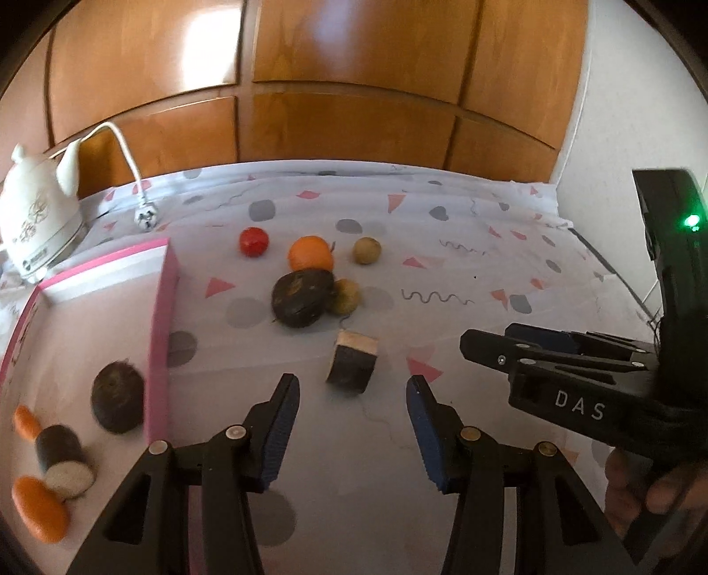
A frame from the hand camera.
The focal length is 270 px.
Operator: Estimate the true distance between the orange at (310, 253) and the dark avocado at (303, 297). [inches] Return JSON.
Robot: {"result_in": 1.9}
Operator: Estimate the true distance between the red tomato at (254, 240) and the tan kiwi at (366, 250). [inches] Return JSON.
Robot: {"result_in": 4.0}
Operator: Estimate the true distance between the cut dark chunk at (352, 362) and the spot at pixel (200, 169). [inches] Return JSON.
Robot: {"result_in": 14.7}
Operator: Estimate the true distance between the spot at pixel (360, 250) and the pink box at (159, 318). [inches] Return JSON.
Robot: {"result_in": 6.9}
